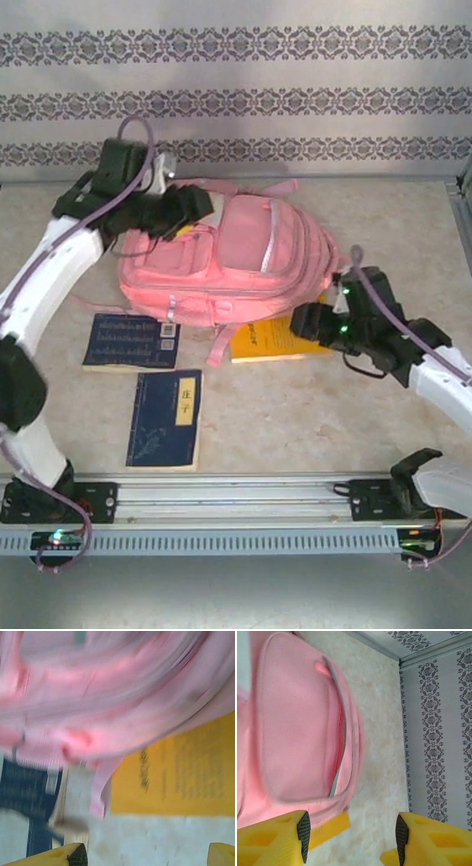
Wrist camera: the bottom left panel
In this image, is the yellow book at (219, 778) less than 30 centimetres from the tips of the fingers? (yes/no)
yes

